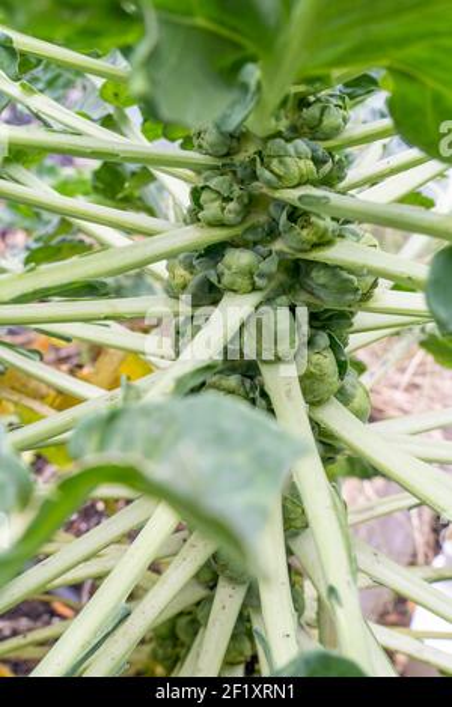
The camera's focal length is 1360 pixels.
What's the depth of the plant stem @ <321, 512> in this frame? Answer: around 24.3 in
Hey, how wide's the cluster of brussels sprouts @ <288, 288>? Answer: around 3.8 in
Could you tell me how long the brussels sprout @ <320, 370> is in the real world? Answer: around 1.5 in
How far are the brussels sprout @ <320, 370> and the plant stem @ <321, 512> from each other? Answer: around 4.1 in
